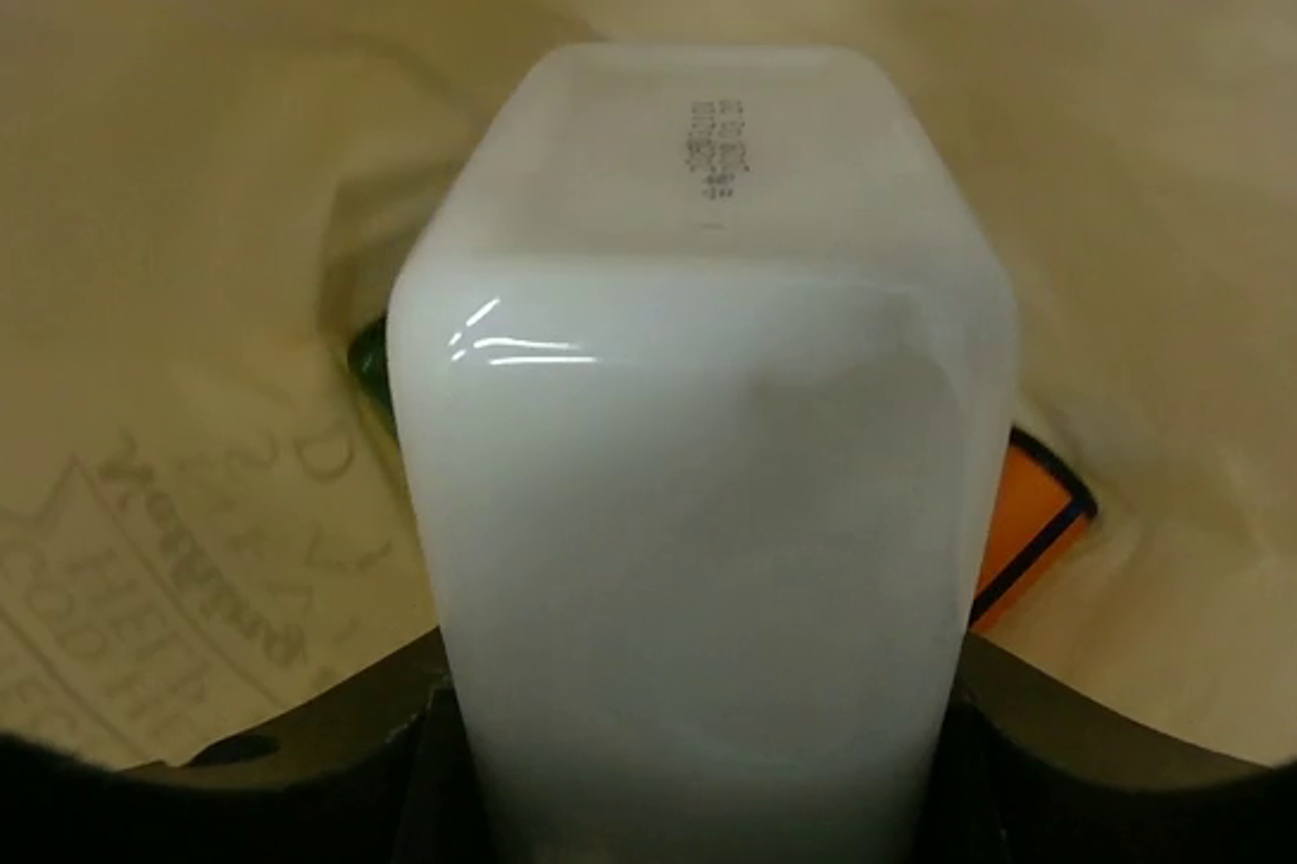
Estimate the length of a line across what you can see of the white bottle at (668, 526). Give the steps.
Actual span ≈ 4.2 cm
Edges: (417, 526), (986, 526)
Span in the image = 986 − 417 = 569 px
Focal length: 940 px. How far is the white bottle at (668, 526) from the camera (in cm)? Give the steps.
Distance = focal length × actual span / span in the image = 940 × 4.2 / 569 = 6.9 cm
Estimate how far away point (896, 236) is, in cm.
6.3
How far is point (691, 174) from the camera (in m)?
0.072
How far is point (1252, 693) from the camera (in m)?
0.263
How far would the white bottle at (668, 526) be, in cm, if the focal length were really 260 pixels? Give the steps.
Distance = focal length × actual span / span in the image = 260 × 4.2 / 569 = 1.9 cm
